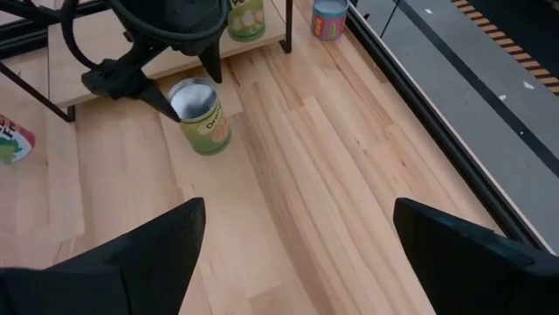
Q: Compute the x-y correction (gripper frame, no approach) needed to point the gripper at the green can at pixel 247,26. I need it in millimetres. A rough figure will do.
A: left 59, up 96
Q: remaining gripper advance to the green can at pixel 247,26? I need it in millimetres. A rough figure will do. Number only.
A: 406
